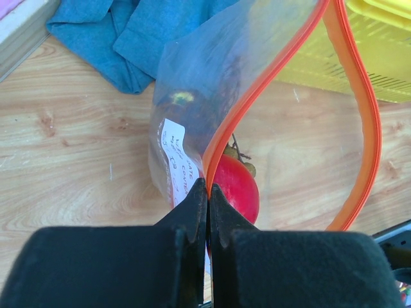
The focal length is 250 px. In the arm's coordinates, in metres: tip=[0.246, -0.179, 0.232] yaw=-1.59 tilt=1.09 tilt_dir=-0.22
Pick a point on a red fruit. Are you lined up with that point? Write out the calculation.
Red fruit: pixel (239, 189)
Where the gripper would land if it went straight down: (153, 194)
Gap right in the picture ≈ 0.042 m
Gap up in the picture ≈ 0.002 m
Picture right, in the arm's axes = (cos(yaw), sin(yaw)) = (cos(-1.59), sin(-1.59)) = (-0.019, -1.000)
Picture up, in the arm's axes = (-sin(yaw), cos(yaw)) = (1.000, -0.019)
Move = gap right · picture right + gap up · picture up = 0.042 · (-0.019, -1.000) + 0.002 · (1.000, -0.019) = (0.001, -0.042) m
Goal = tip + move = (0.246, -0.179) + (0.001, -0.042) = (0.247, -0.221) m
Distance to move = √(0.001² + (-0.042)²) = 0.042 m
Lined up (within 0.02 m)? 0.042 ≥ 0.02, so no
